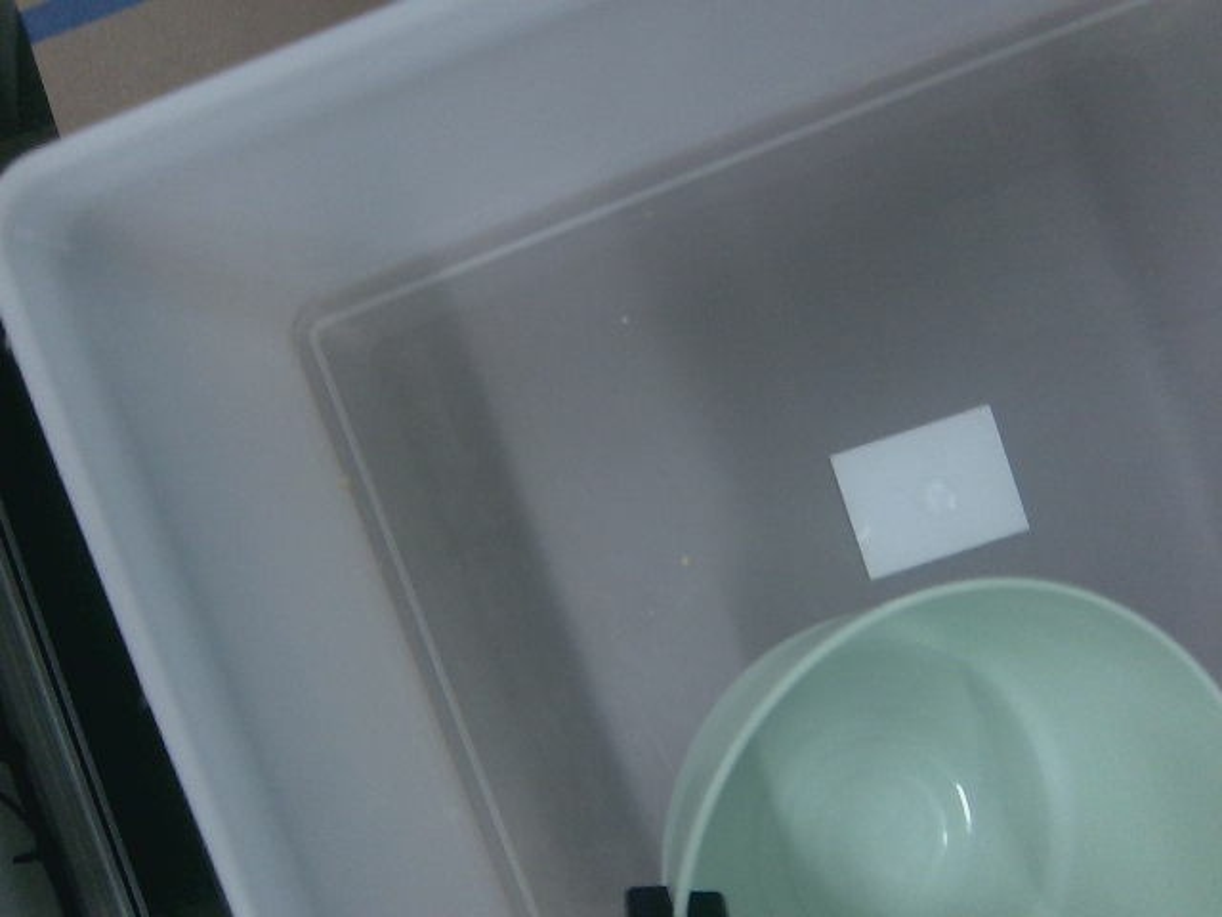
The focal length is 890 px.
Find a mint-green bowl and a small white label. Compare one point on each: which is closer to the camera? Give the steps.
Mint-green bowl: at (986, 746), depth: about 21.0 cm
Small white label: at (905, 526), depth: about 24.0 cm
Depths: 21.0 < 24.0
Closer: mint-green bowl
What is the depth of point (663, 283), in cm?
24.1
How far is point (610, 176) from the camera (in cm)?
24.1
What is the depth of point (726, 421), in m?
0.24
